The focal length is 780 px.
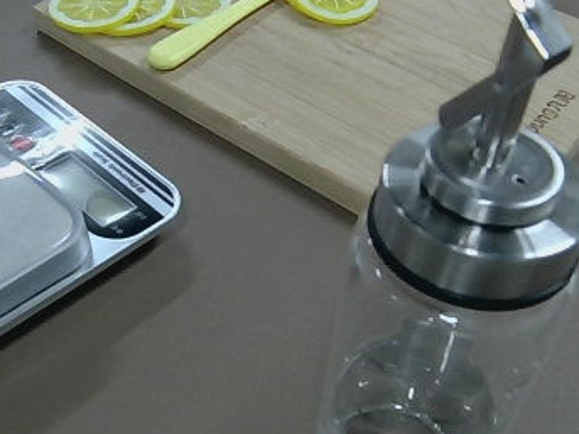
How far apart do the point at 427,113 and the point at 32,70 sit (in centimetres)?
24.4

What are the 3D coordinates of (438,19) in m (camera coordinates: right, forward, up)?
(0.097, 0.525, 0.129)

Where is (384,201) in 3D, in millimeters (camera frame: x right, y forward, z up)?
(23, 190, 4)

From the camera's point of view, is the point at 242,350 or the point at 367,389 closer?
the point at 367,389

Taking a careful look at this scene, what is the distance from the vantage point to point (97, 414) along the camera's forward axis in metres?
0.32

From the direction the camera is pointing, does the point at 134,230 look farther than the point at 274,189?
No

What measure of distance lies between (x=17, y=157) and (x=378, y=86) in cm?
21.2

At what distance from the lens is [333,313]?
0.37m

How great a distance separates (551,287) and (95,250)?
8.96 inches

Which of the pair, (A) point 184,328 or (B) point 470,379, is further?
(A) point 184,328

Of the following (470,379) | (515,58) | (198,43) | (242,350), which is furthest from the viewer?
(198,43)

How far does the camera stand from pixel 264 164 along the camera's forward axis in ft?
1.44

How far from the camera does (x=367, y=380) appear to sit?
0.21m

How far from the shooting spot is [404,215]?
18.2cm

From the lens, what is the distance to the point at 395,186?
188 millimetres

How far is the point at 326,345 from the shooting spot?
35.4 cm

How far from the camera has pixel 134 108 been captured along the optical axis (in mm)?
466

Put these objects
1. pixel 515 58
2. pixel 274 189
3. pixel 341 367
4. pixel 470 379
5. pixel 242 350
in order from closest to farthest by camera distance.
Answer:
pixel 515 58 < pixel 470 379 < pixel 341 367 < pixel 242 350 < pixel 274 189

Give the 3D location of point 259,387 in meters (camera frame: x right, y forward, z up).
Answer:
(-0.013, 0.335, -0.074)

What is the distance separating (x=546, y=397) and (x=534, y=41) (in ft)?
0.74

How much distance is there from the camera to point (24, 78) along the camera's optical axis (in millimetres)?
479

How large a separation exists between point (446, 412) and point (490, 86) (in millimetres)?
88

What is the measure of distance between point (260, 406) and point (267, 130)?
0.541ft
